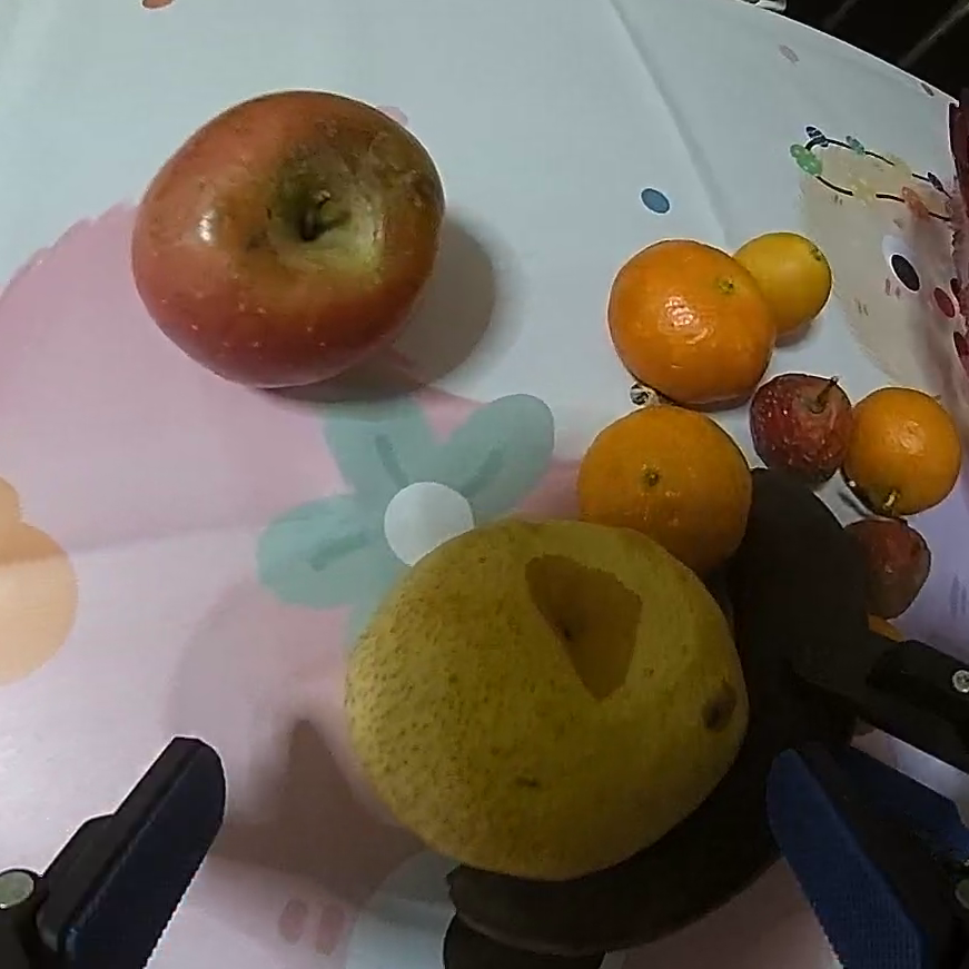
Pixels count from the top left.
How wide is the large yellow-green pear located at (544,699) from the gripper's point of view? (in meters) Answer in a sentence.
For the large yellow-green pear located at (544,699), the width is 0.061 m.
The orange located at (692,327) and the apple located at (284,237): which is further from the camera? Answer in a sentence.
Looking at the orange located at (692,327) and the apple located at (284,237), the one further back is the orange.
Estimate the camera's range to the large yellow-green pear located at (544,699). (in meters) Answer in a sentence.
The photo places the large yellow-green pear located at (544,699) at a depth of 0.098 m.
